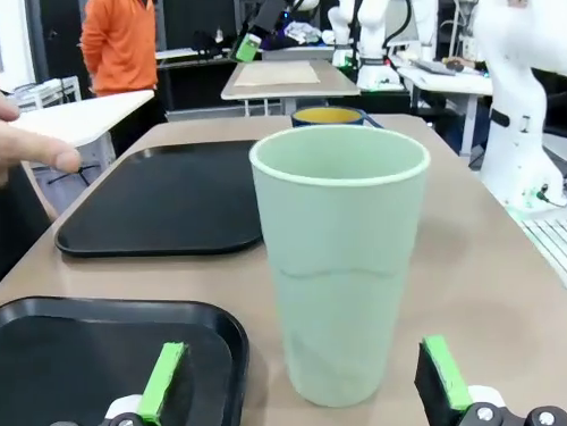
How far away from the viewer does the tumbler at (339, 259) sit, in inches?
7.0 inches
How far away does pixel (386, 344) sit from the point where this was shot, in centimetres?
22.8 centimetres
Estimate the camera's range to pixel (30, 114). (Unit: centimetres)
133.1 centimetres
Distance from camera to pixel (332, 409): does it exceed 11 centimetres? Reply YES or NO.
YES
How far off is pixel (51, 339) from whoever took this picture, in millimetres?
299 millimetres
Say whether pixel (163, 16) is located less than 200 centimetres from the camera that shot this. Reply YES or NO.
NO
